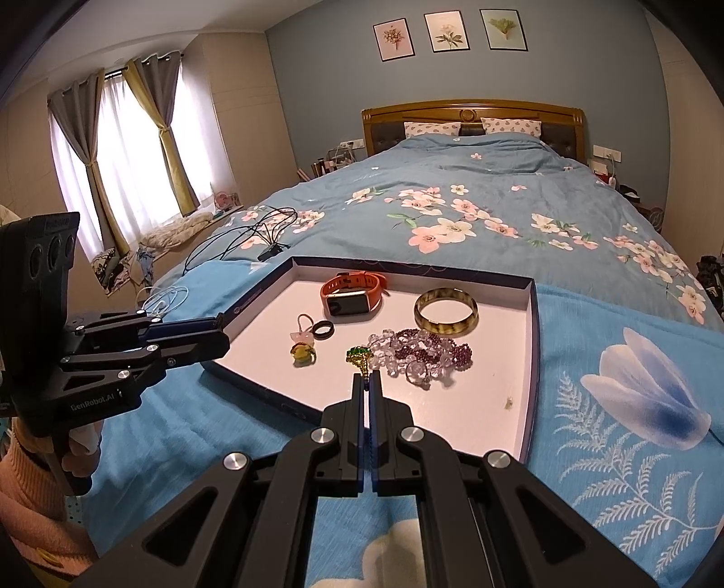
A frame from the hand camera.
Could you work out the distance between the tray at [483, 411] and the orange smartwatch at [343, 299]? 0.167 m.
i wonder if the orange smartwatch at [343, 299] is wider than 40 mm Yes.
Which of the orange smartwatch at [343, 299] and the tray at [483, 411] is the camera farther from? The orange smartwatch.
